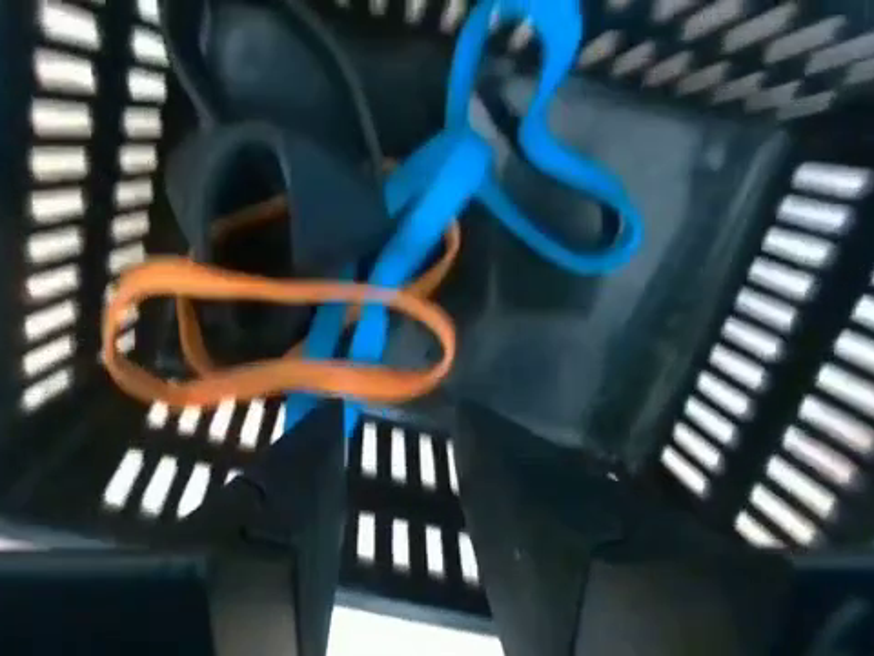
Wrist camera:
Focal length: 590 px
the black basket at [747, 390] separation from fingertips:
7.6 cm
